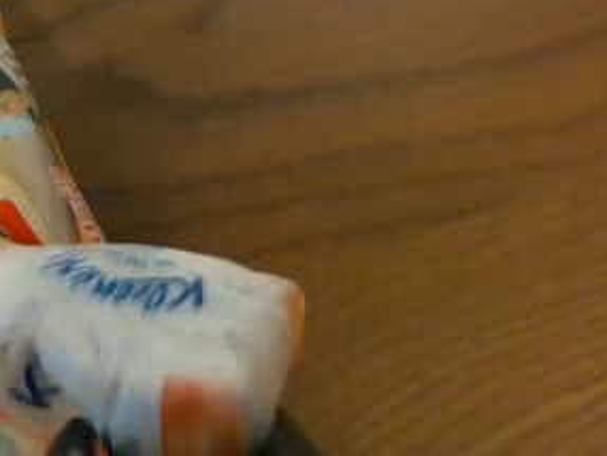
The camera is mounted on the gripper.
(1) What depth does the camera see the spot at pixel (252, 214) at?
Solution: about 24.1 centimetres
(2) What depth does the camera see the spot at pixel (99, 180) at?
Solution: about 22.7 centimetres
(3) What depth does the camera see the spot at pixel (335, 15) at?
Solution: about 27.7 centimetres
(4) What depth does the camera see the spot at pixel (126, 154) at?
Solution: about 23.3 centimetres
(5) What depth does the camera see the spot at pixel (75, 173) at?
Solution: about 22.5 centimetres
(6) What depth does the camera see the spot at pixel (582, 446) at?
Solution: about 25.4 centimetres
